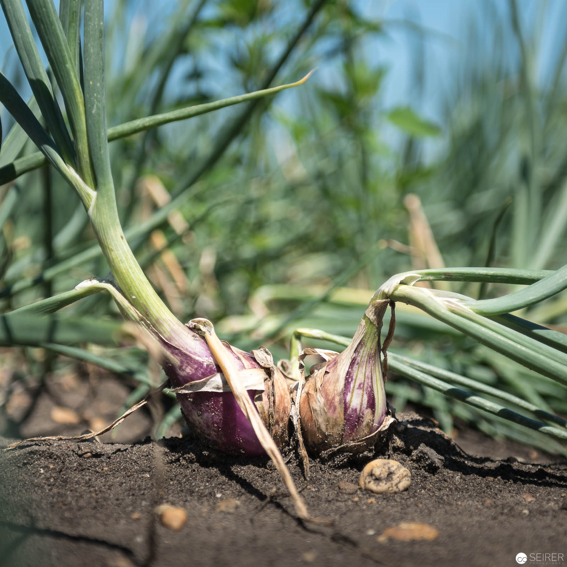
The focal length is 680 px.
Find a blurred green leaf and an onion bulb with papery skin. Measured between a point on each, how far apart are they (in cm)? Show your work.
Blurred green leaf: at (413, 122), depth ≈ 49.0 cm
Onion bulb with papery skin: at (347, 391), depth ≈ 23.4 cm
Difference across the image ≈ 16.9 cm
Depth difference = 49.0 - 23.4 = 25.6 cm
Total distance = sqrt(difference across the image^2 + depth difference^2) = sqrt(16.9^2 + 25.6^2) = 30.7 cm
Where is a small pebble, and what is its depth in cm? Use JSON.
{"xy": [409, 533], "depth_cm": 20.0}
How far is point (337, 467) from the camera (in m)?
0.243
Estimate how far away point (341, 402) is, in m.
0.233
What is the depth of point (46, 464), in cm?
23.7
